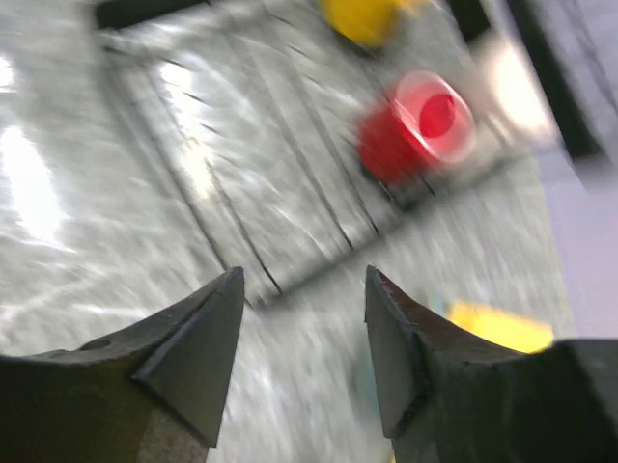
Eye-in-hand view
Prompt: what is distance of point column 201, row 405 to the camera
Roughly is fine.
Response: About 0.09 m

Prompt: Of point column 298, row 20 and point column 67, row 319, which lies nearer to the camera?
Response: Point column 67, row 319

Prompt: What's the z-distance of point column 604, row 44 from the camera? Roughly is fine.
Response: About 0.43 m

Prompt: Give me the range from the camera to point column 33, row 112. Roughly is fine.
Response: About 0.33 m

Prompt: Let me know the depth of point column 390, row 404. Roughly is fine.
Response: About 0.10 m

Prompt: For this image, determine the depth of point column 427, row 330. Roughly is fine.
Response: About 0.09 m

